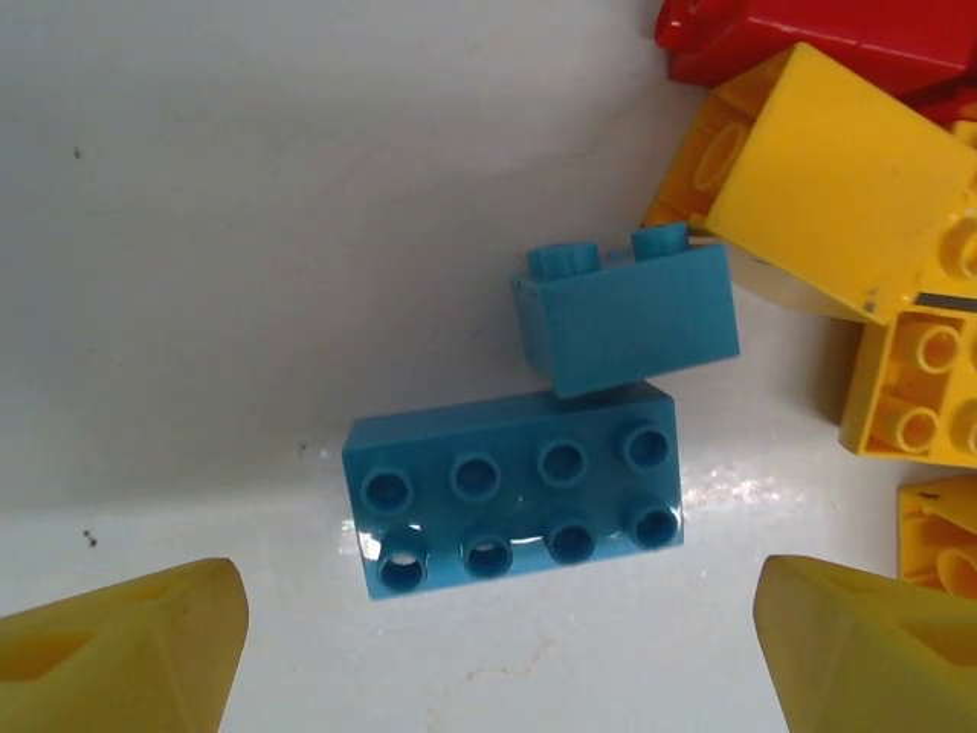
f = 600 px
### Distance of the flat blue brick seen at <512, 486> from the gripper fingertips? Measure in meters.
The flat blue brick seen at <512, 486> lies roughly 0.022 meters from the fingertips.

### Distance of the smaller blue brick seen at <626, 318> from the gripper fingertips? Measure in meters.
The smaller blue brick seen at <626, 318> lies roughly 0.047 meters from the fingertips.

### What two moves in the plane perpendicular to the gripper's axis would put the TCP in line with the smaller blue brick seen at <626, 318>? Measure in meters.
The sideways and vertical offset from the gripper's axis to the smaller blue brick seen at <626, 318> is 0.020 meters to the right and 0.037 meters up.

